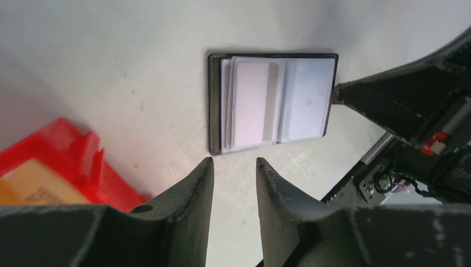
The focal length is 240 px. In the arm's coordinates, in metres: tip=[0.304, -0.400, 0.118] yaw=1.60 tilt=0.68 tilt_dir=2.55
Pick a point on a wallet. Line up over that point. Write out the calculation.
Wallet: pixel (270, 88)
Going straight down, the gripper lands at: (191, 121)
Error right in the image: about 0.083 m
Error up in the image: about 0.028 m
Image right, in the arm's axes = (cos(yaw), sin(yaw)) = (cos(1.60), sin(1.60)) = (-0.029, 1.000)
Image up, in the arm's axes = (-sin(yaw), cos(yaw)) = (-1.000, -0.029)
Move = error right * image right + error up * image up = 0.083 * (-0.029, 1.000) + 0.028 * (-1.000, -0.029) = (-0.030, 0.082) m
Target = tip + move = (0.304, -0.400) + (-0.030, 0.082) = (0.274, -0.318) m
Distance to move = sqrt((-0.030)^2 + 0.082^2) = 0.087 m
Lined up before moving (within 0.02 m)? 0.087 >= 0.02, so no
